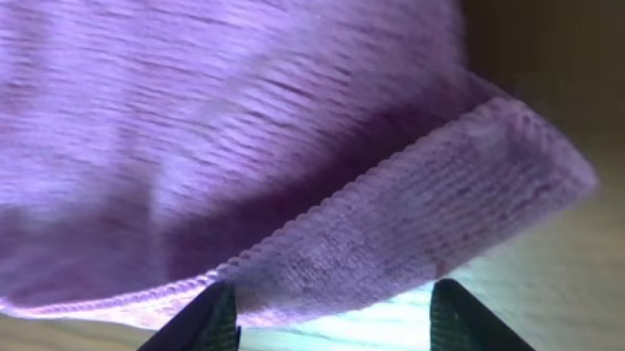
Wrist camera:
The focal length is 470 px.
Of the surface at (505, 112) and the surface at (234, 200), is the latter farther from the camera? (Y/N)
Y

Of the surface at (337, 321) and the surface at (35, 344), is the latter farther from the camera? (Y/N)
Y

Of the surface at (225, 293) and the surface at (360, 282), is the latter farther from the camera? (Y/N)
Y

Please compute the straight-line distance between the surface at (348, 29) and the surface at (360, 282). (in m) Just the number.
0.071

